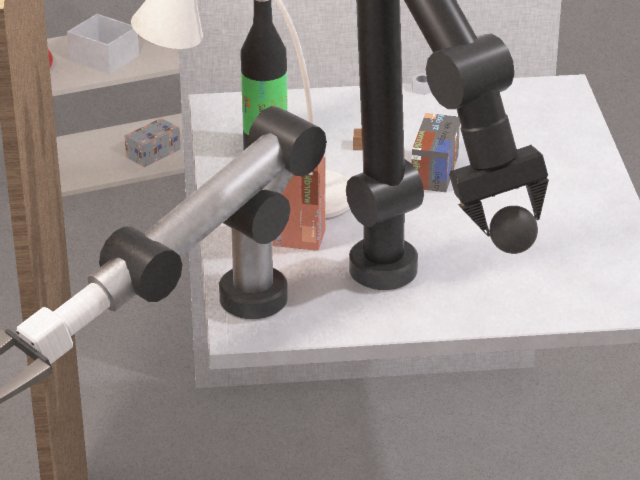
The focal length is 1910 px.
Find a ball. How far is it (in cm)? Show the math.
Position in the image: (513, 229)
Endpoints: (489, 229), (537, 229)
Apparent size = 537 − 489 = 48 px
Physical size ≈ 6.5 cm
Distance from the camera = focal length × physical size / apparent size = 1910 × 6.5 / 48 = 258.6 cm
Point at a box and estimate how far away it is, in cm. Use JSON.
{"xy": [436, 150], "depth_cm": 308.5}
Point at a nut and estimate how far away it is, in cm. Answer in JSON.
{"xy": [420, 84], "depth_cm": 338.1}
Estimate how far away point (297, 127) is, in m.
2.74
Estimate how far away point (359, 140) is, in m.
3.22
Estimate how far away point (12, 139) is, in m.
2.52
